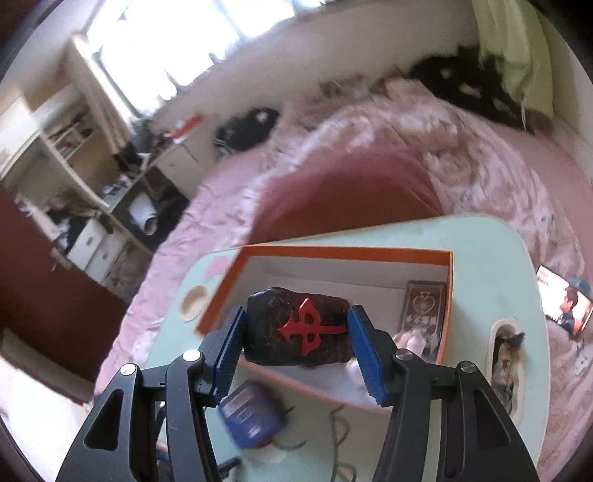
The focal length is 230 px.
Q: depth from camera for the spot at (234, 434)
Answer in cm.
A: I'd estimate 18.0 centimeters.
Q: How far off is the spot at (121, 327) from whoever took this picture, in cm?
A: The depth is 79.8 centimeters.
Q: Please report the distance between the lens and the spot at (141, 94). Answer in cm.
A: It's about 127.2 centimeters away.
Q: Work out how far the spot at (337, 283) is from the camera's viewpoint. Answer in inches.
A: About 10.4 inches from the camera.
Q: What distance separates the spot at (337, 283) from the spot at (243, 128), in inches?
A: My estimate is 50.4 inches.
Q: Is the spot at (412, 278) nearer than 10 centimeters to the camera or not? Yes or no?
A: no
